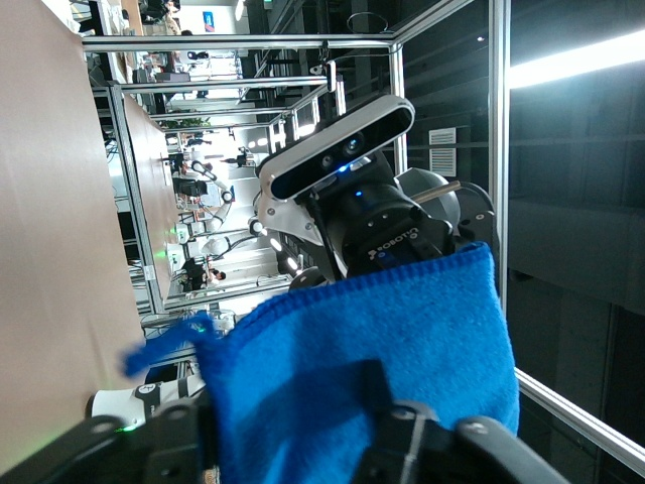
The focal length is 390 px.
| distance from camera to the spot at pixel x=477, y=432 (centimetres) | 10 |
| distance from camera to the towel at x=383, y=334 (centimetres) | 13 |
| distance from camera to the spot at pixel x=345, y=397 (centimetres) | 13 |
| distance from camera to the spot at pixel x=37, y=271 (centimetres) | 72 |
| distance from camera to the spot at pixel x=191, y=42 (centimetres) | 149 |
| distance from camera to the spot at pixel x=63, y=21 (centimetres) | 121 |
